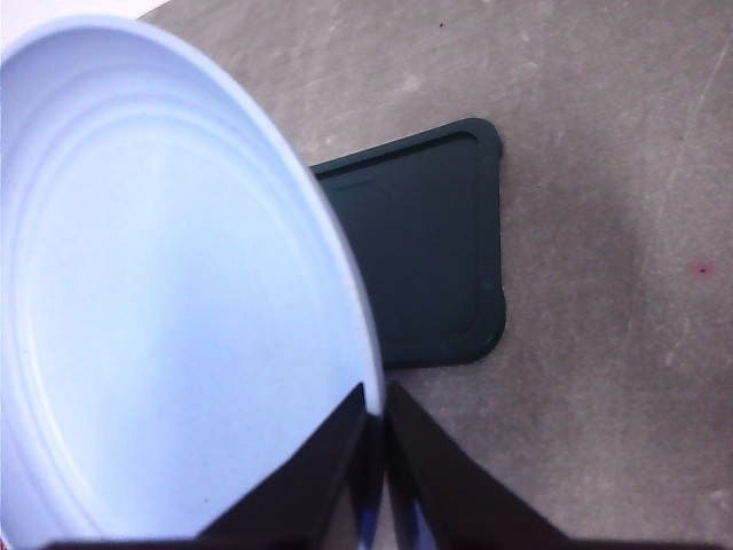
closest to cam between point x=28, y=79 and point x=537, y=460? Point x=28, y=79
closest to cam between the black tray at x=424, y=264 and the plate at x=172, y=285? The plate
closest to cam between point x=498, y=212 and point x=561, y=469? Point x=561, y=469
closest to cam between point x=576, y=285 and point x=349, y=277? Point x=349, y=277
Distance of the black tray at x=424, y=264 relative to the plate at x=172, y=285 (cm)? Around 16.9 cm
